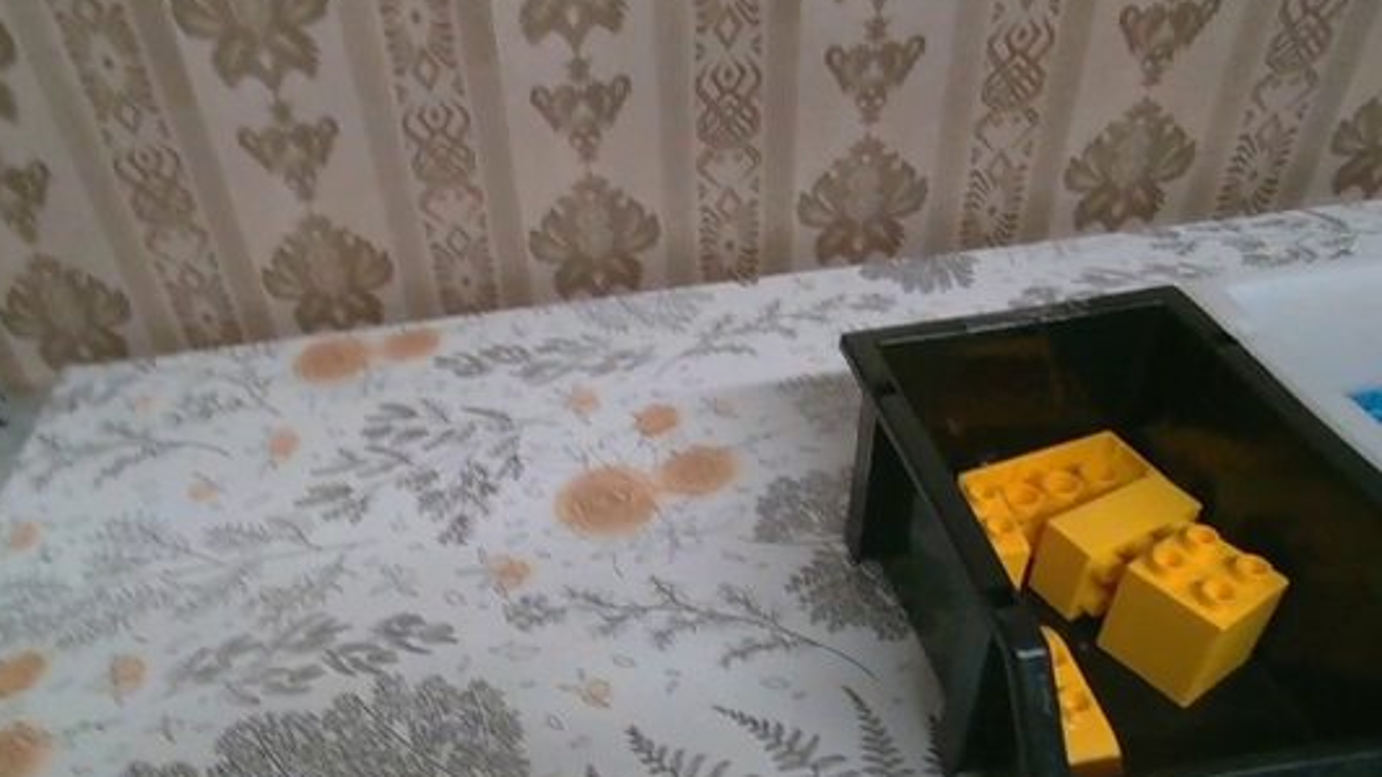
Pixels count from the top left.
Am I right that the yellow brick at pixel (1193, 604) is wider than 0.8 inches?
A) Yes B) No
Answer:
A) Yes
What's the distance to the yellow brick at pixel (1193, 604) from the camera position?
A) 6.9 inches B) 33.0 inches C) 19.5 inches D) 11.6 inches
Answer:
D) 11.6 inches
